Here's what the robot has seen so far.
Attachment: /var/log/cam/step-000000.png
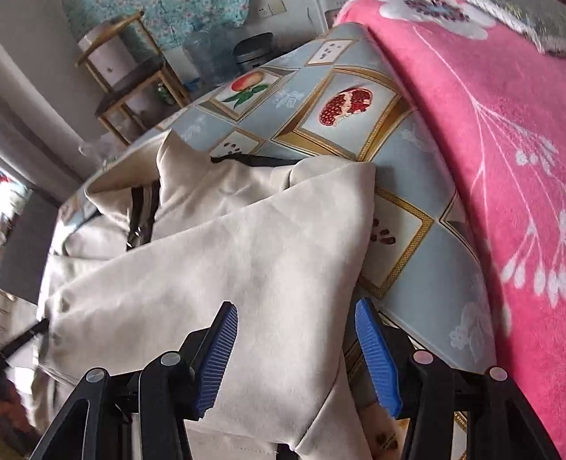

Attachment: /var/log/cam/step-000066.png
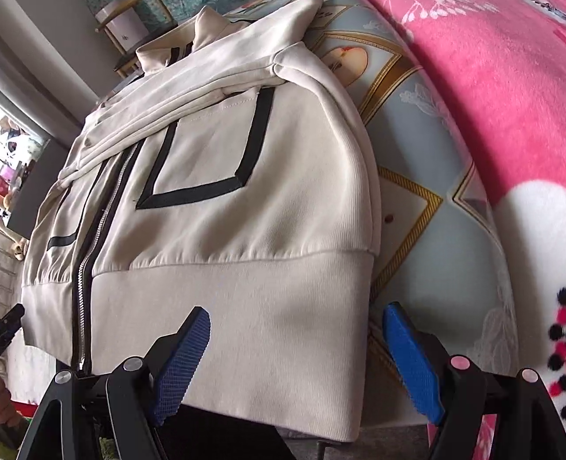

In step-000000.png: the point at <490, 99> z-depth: 19 centimetres
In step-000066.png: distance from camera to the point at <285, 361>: 12 centimetres
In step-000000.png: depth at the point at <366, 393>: 14 centimetres
